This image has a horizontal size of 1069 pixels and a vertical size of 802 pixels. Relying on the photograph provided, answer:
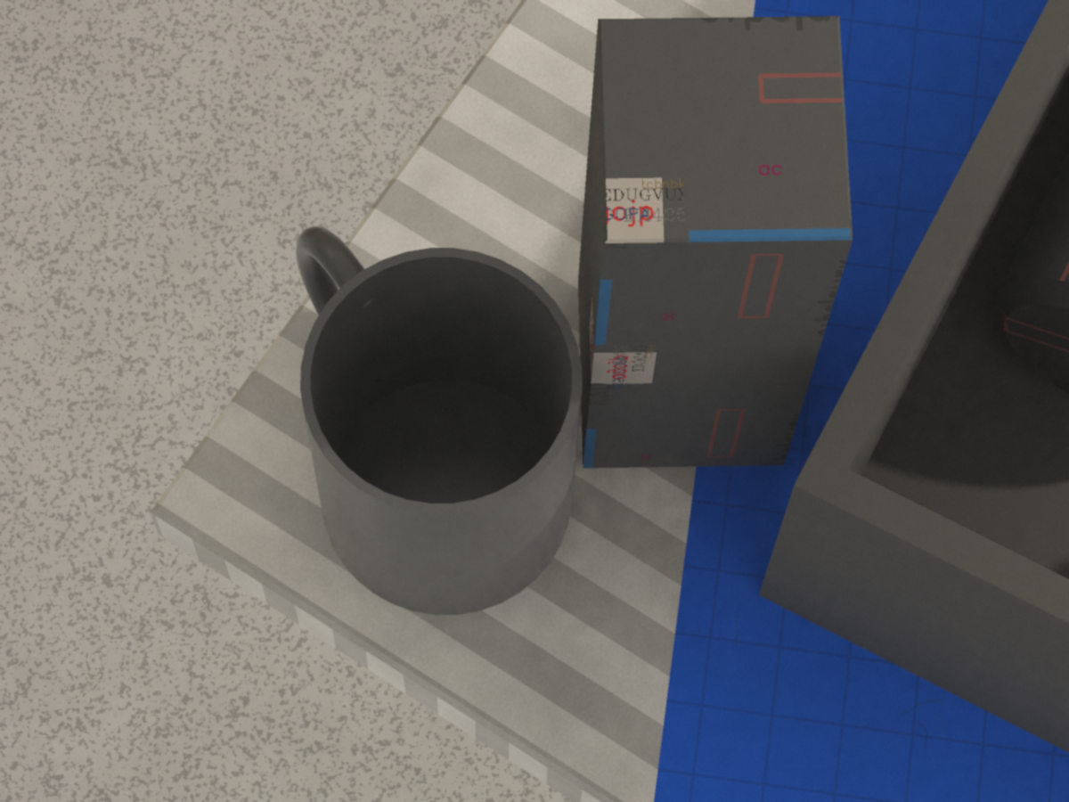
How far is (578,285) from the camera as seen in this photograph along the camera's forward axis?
39.48 inches

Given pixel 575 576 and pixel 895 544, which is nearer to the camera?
pixel 895 544

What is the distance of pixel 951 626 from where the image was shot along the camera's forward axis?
2.966 ft

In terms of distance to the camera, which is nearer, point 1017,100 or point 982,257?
point 1017,100

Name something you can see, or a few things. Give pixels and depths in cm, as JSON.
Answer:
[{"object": "box", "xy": [709, 235], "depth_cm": 80.0}]

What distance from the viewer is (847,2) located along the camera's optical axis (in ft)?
3.430

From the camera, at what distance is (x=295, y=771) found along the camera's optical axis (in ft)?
5.718

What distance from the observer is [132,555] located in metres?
1.785

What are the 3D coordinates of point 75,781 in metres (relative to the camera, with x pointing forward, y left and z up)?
(1.739, 0.269, -0.223)

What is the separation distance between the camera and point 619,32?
32.27 inches

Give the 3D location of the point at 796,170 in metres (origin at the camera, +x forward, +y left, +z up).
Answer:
(0.807, -0.071, 0.063)

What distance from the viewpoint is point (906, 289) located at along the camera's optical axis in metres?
0.881

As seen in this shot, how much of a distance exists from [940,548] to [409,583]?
0.585 ft

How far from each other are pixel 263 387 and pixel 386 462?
5.0 centimetres

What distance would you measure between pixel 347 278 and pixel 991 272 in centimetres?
23.7

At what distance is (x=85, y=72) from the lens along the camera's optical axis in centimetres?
188.9

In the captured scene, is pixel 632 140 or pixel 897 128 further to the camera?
pixel 897 128

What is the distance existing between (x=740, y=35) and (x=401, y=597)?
23.8 cm
